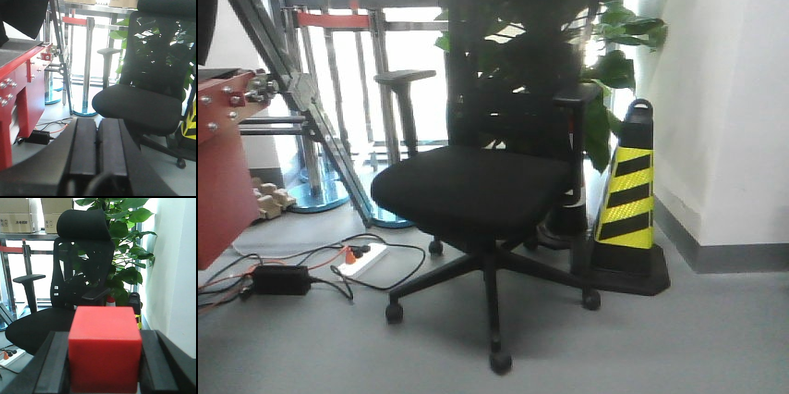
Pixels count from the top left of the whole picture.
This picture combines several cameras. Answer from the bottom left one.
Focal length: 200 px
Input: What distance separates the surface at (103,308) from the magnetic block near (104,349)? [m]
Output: 0.028
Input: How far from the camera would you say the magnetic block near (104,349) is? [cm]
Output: 8.4
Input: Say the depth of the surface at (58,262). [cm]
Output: 146.4
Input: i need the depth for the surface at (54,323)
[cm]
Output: 123.7
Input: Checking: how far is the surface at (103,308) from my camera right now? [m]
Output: 0.107
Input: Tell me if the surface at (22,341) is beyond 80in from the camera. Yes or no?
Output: No
